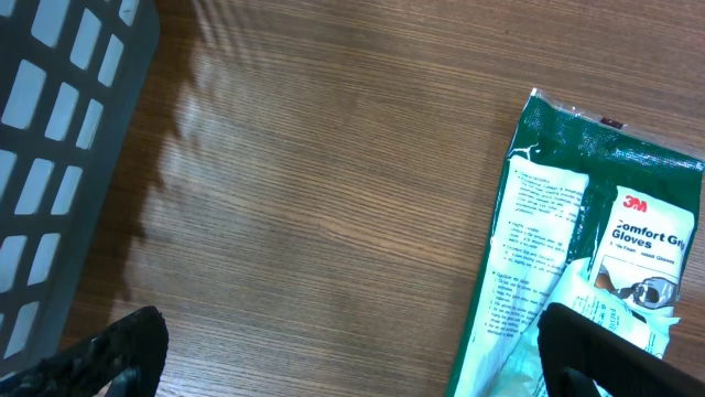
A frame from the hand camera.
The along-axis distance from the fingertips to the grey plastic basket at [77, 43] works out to 11 cm.
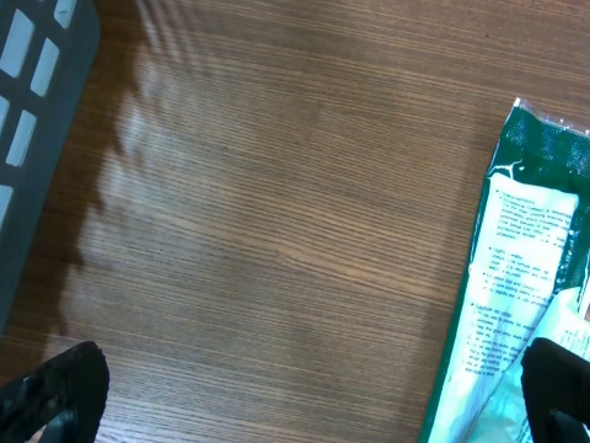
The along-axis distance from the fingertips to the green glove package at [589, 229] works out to 14 cm.
